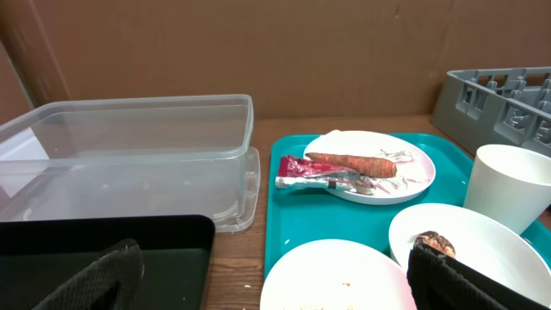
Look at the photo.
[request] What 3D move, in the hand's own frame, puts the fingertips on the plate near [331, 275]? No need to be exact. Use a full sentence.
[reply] Measured from the fingertips in the gripper's own frame, the plate near [331, 275] lies 5 cm right, 12 cm down and 10 cm forward.
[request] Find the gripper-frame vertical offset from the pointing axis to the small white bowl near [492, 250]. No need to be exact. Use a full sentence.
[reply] The up/down move of the end effector in its own frame that lines it up with the small white bowl near [492, 250] is 12 cm down.
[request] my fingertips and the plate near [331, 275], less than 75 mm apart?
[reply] No.
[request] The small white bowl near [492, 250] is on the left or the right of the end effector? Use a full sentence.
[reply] Horizontally, the small white bowl near [492, 250] is offset from the gripper to the right.
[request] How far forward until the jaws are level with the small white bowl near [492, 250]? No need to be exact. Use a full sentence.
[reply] The approach depth from the fingertips to the small white bowl near [492, 250] is about 12 cm.
